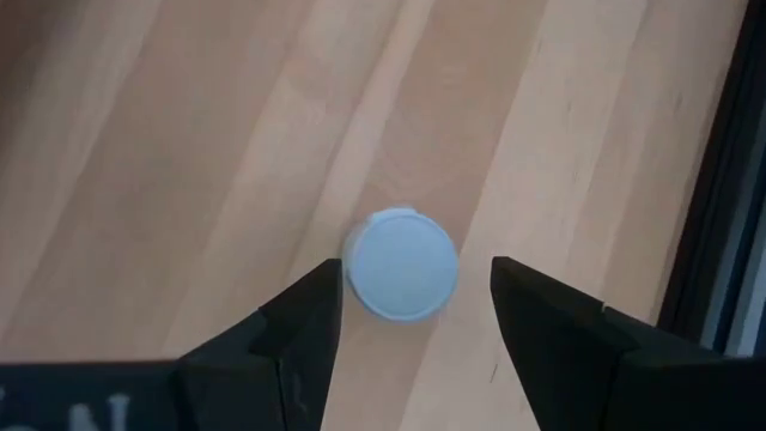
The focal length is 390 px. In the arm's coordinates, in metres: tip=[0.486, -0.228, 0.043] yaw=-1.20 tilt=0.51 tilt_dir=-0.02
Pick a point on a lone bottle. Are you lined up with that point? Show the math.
Lone bottle: at (401, 263)
Going straight down, the gripper lands at: (417, 283)
Gap right in the image ≈ -0.009 m
Gap up in the image ≈ 0.005 m
Image right, in the arm's axes = (cos(yaw), sin(yaw)) = (cos(-1.20), sin(-1.20)) = (0.362, -0.932)
Image up, in the arm's axes = (-sin(yaw), cos(yaw)) = (0.932, 0.362)
Move = gap right × image right + gap up × image up = -0.009 × (0.362, -0.932) + 0.005 × (0.932, 0.362) = (0.001, 0.010) m
New position = tip + move = (0.486, -0.228) + (0.001, 0.010) = (0.487, -0.218) m
Length of the move = √(0.001² + 0.010²) = 0.010 m
Lined up (within 0.02 m)? 0.010 < 0.02, so yes
